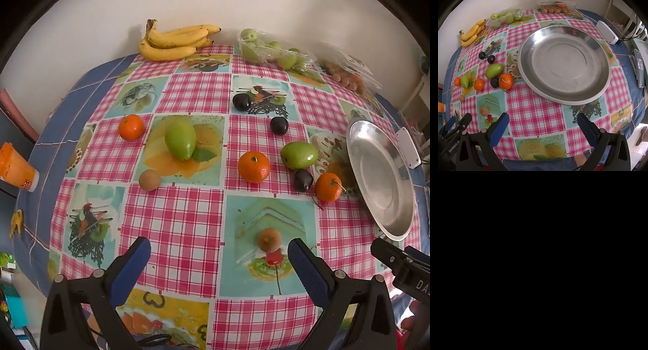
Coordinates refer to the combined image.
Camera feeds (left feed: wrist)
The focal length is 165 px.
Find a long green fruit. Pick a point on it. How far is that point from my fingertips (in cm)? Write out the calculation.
Where the fingertips would meet: pixel (217, 232), depth ≈ 13.1 cm
Long green fruit: pixel (181, 139), depth ≈ 18.7 cm
Ahead = object depth - fingertip depth = 18.7 - 13.1 = 5.6 cm
Right of the fingertips ≈ -4.4 cm
Down from the fingertips ≈ -9.4 cm
Straight-line distance = √(ahead² + right² + down²) = √(5.6² + (-4.4)² + (-9.4)²) = 11.8 cm
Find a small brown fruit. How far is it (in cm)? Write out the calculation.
Position in the image: (149, 180)
Edge pixels: (150, 169), (150, 191)
Size in the image = 191 - 169 = 22 px
Real size ≈ 2.5 cm
Depth = focal length × real size / size in the image = 165 × 2.5 / 22 = 18.8 cm
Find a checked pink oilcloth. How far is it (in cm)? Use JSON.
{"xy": [174, 215], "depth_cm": 18.4}
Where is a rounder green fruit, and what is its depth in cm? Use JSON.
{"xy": [298, 155], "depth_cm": 17.8}
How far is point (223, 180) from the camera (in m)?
0.200
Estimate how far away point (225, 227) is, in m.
0.179
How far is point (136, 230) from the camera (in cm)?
17.7
